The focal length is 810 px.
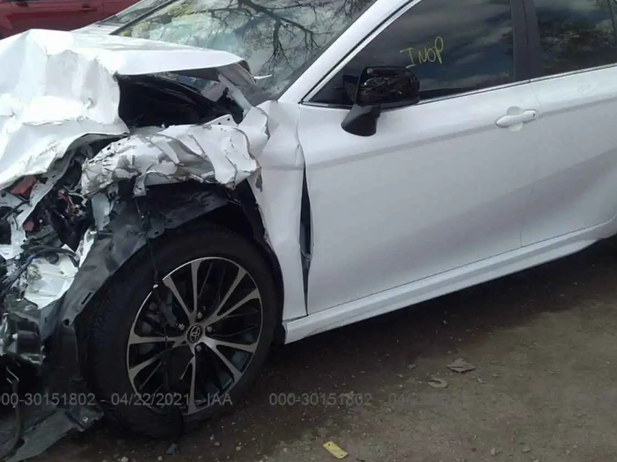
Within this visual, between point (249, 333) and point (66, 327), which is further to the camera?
point (249, 333)

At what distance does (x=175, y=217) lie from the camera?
278 centimetres

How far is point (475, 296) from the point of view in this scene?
4503 millimetres

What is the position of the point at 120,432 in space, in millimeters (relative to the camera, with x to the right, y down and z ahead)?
(-721, 769, 3085)

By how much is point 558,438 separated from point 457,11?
6.21ft

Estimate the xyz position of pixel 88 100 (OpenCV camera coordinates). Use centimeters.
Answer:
(-78, -47, 283)

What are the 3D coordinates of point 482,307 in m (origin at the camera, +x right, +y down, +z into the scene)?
(0.91, 0.40, 4.37)

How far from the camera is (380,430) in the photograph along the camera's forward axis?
128 inches

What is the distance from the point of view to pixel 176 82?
3095mm

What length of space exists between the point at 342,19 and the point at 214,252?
122 centimetres

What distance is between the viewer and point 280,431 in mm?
3190

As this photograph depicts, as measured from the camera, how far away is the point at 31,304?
8.60ft

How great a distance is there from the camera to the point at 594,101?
416 cm

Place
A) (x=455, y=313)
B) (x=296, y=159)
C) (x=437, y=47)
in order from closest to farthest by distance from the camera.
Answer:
1. (x=296, y=159)
2. (x=437, y=47)
3. (x=455, y=313)

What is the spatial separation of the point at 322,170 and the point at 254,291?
539 mm

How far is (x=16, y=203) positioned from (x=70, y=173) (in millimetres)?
217

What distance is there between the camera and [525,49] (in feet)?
12.9

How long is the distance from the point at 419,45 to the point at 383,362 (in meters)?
1.44

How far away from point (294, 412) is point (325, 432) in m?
0.18

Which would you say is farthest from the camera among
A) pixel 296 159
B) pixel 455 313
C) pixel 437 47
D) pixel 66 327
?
pixel 455 313

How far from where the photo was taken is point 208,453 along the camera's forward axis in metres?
3.03

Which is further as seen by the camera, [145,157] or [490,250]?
[490,250]

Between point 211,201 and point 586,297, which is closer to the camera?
point 211,201
